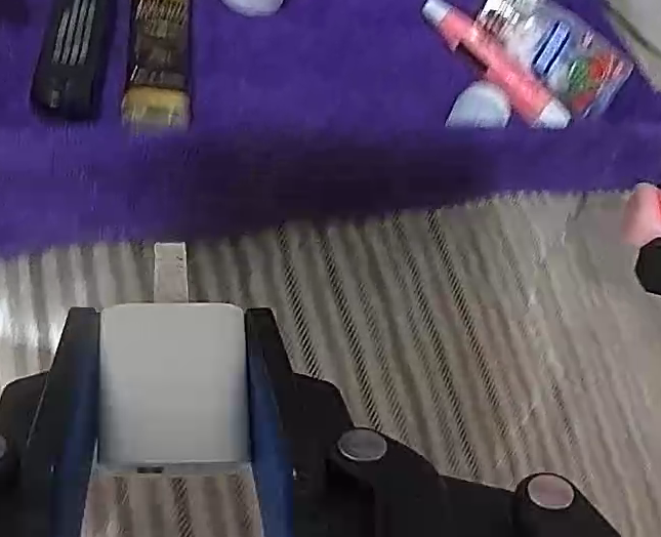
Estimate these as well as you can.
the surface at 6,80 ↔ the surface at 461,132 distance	156mm.
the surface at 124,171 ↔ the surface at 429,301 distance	114mm.
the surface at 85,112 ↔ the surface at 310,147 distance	73mm.
